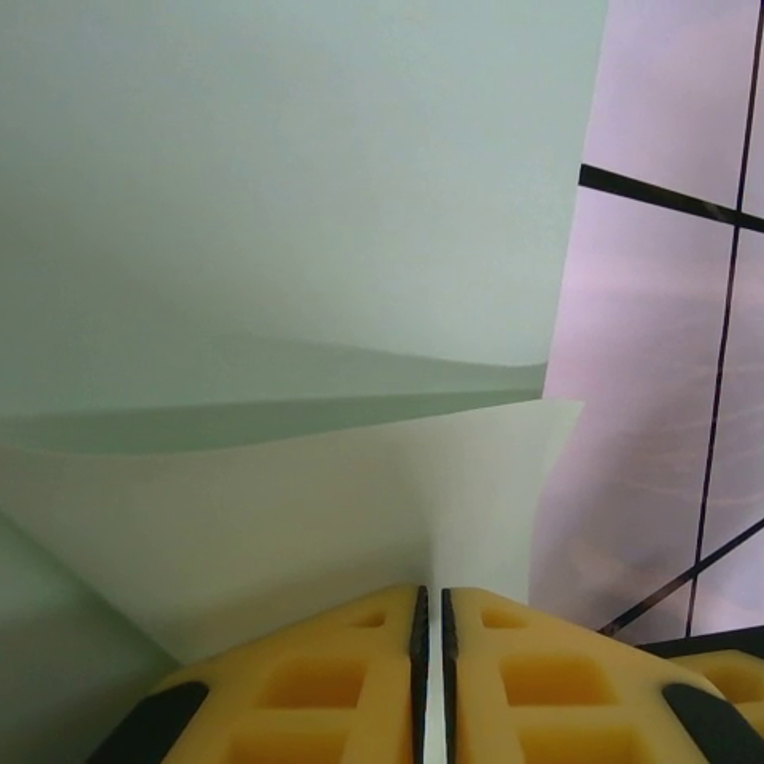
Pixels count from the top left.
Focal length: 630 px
Give me the range from the camera to the sheet at x=241, y=239. In cm, please. No need to be exact. Answer in a sentence.
Answer: Relative to the camera, the sheet at x=241, y=239 sits at a depth of 7 centimeters.
Exercise: find the lateral displacement from the fingertips to the sheet at x=241, y=239. In cm, please. No need to be exact. Answer in a sentence.
Answer: In the left-right direction, the sheet at x=241, y=239 is displaced from the claw by 2 centimeters left.
wrist view, fingers at the sheet at x=241, y=239, up or down? Answer in a sentence.
Answer: For the fingers to point right at the sheet at x=241, y=239, the wrist-cam view says move up.
